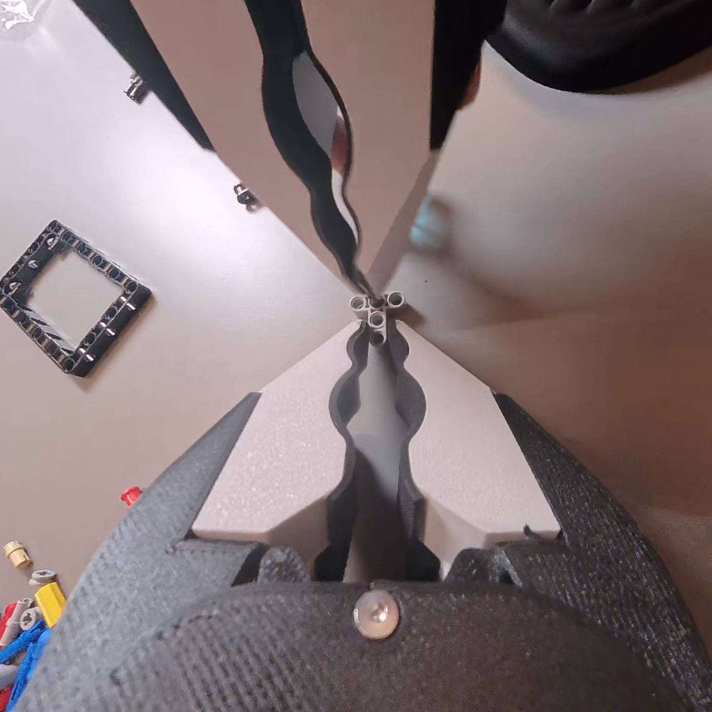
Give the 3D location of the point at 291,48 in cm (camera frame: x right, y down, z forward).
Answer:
(-1.5, -7.5, 9.2)

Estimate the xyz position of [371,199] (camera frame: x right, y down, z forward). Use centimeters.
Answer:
(0.5, -4.2, 9.9)

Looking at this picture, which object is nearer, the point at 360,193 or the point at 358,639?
the point at 358,639

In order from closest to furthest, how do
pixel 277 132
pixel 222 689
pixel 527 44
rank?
pixel 222 689 → pixel 277 132 → pixel 527 44

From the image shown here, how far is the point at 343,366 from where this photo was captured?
0.351 ft

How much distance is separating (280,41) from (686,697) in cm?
13.4

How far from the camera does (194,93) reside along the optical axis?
0.09 metres

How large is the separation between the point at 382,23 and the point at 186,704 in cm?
10.7

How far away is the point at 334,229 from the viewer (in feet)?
0.39

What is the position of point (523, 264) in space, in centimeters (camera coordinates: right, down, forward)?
(6.9, -3.8, 14.9)

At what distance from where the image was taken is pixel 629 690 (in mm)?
41

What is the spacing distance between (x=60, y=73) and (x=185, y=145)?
155 millimetres

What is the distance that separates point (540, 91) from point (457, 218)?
0.07 meters

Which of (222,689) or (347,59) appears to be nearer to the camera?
(222,689)

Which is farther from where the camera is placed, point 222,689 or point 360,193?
point 360,193

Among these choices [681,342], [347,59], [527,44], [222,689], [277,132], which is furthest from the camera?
[527,44]

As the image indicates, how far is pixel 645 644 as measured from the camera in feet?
0.16

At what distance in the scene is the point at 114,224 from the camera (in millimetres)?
225

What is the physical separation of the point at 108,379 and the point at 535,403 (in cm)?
19.7

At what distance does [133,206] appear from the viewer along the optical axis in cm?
22.5

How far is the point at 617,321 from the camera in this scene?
13.2cm

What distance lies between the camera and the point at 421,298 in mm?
157
